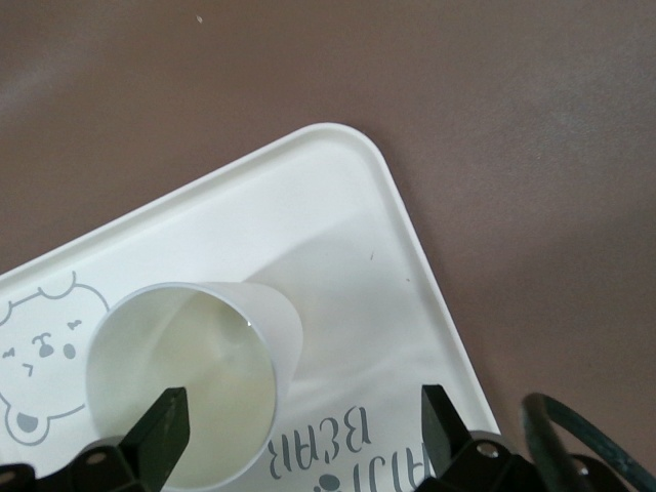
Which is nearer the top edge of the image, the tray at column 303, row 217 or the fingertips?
The tray at column 303, row 217 is closer to the top edge than the fingertips.
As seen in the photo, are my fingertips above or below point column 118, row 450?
The fingertips appear above point column 118, row 450 in the photo.
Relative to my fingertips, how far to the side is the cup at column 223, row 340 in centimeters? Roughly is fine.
About 5 centimetres left.
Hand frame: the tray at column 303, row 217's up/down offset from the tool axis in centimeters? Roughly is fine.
Moving 7 centimetres up aligns it.
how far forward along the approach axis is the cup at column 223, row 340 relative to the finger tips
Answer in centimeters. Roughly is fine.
The cup at column 223, row 340 is 5 centimetres ahead.
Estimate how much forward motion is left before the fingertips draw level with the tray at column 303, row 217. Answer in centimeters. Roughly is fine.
6 centimetres in the pointing direction.
